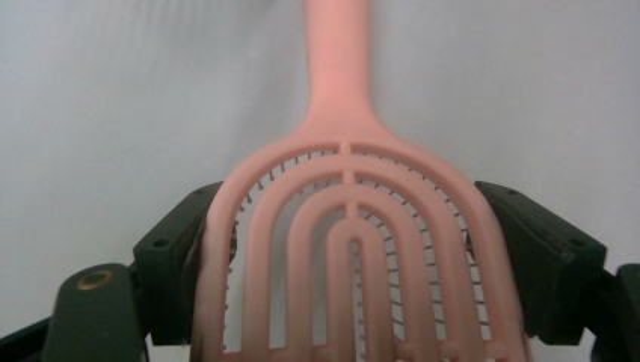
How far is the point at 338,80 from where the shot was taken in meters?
0.093

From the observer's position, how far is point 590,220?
14.8 centimetres

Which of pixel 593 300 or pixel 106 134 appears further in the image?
pixel 106 134

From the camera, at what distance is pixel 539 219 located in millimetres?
69

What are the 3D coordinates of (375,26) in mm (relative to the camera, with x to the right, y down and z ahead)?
(28, -78, 164)

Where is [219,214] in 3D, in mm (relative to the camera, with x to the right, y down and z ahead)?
(-24, 8, 78)

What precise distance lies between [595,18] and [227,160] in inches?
7.95

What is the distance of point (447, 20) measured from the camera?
166 millimetres

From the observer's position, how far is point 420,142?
0.152m

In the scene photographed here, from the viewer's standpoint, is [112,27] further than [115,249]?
Yes

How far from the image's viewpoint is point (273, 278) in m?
0.127

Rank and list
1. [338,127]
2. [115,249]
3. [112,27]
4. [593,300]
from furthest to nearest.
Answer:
[112,27]
[115,249]
[338,127]
[593,300]

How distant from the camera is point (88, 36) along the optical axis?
157mm

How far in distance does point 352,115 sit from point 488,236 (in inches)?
1.78

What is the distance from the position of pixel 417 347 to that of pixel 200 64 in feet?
0.489

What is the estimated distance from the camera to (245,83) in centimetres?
15.5

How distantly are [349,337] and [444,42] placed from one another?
5.96 inches

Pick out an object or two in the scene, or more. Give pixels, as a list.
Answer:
- hairbrush (350,249)
